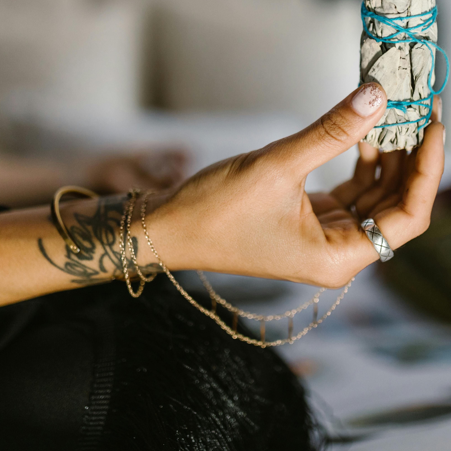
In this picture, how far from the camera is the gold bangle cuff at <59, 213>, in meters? 0.294 m
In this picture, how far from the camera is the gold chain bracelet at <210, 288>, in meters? 0.320 m
